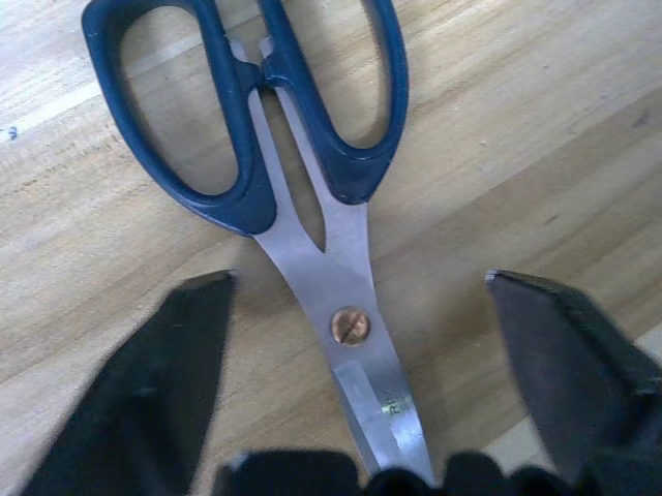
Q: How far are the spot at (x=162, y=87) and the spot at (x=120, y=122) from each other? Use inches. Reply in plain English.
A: Roughly 0.6 in in a straight line.
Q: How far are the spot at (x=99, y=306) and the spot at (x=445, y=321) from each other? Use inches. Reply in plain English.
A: Roughly 3.6 in in a straight line.
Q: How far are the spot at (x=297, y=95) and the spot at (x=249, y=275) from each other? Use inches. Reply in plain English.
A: Roughly 1.9 in in a straight line.
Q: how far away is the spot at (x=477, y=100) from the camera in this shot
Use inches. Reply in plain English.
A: Looks like 4.6 in.
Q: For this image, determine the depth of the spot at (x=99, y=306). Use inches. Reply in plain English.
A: 4.1 in or so.
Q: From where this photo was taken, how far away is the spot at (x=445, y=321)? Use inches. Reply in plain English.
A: Estimated at 4.4 in.
